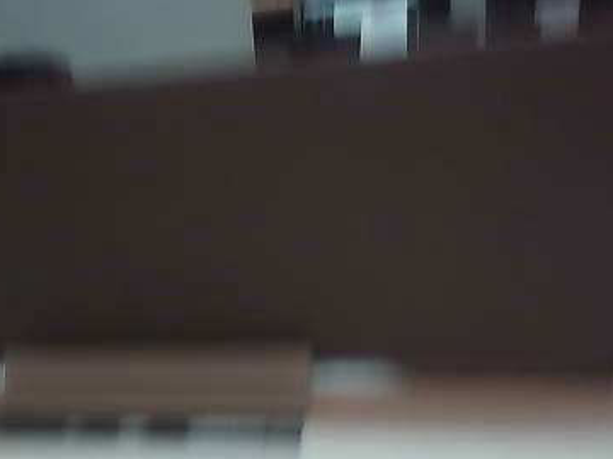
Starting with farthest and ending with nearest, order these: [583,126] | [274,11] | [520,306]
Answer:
[274,11] → [520,306] → [583,126]

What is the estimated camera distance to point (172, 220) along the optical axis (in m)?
0.690

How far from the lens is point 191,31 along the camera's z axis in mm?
2112

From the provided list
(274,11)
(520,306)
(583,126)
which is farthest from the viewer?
(274,11)

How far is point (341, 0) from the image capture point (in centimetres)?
222.5

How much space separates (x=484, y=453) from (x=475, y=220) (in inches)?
7.26

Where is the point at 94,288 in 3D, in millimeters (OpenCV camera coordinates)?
(-204, 56, 730)

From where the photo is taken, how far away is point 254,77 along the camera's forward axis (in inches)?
24.84

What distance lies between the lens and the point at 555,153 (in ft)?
2.015

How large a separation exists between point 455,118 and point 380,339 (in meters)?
0.207

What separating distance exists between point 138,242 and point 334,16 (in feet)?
5.463

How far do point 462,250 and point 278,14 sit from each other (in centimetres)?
175.3

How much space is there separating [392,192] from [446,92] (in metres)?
0.091

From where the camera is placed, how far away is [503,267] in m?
0.654

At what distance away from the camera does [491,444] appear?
608 millimetres

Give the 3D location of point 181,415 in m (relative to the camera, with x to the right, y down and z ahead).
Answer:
(-0.116, 0.173, 0.704)

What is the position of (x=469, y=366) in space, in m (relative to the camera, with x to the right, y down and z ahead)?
(0.143, 0.121, 0.689)

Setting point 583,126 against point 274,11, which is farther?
point 274,11

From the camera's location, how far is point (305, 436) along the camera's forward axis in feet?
2.108

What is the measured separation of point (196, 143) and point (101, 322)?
0.212 m

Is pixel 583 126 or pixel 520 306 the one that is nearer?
pixel 583 126

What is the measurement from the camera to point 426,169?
2.085 ft

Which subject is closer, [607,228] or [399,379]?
[607,228]
